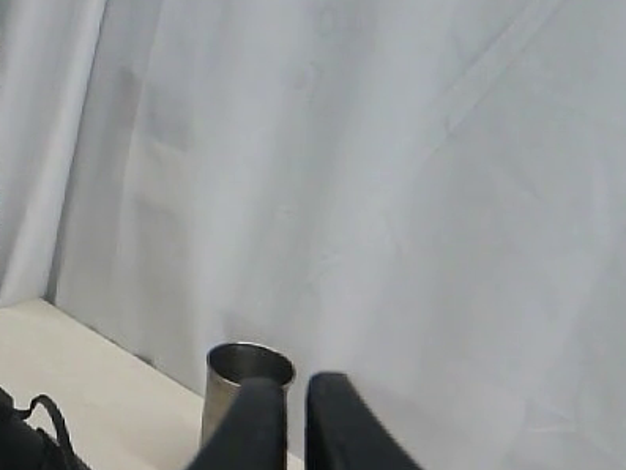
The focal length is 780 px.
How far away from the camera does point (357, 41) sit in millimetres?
766

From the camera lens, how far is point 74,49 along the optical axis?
92.2 centimetres

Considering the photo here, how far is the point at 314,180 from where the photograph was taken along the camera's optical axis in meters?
0.82

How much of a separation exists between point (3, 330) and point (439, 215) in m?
0.60

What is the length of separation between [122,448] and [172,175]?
0.32 meters

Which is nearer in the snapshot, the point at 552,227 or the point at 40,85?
the point at 552,227

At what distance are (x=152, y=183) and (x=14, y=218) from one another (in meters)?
0.23

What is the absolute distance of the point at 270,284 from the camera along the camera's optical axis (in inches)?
34.49

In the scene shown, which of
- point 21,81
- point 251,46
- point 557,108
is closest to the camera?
point 557,108

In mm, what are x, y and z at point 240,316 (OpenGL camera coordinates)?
(-85, -96, -909)

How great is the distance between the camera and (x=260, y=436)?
93 millimetres

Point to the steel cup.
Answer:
(219, 406)

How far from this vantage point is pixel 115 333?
3.415ft

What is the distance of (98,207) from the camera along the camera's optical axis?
39.30 inches

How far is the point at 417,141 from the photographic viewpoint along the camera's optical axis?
75.3 centimetres

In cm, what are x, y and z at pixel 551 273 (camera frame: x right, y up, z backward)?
(21.1, -3.5, -70.7)

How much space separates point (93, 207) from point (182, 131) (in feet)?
0.63

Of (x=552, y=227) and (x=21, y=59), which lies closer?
(x=552, y=227)
